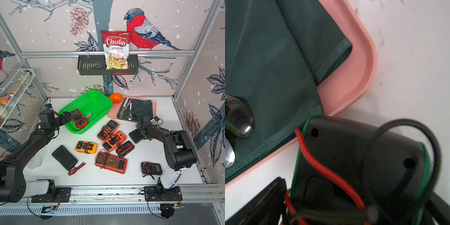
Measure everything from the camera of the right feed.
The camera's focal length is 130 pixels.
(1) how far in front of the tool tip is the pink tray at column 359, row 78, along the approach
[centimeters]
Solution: 4.9 centimeters
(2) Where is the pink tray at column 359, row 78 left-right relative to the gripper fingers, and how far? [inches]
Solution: 0.4 inches right
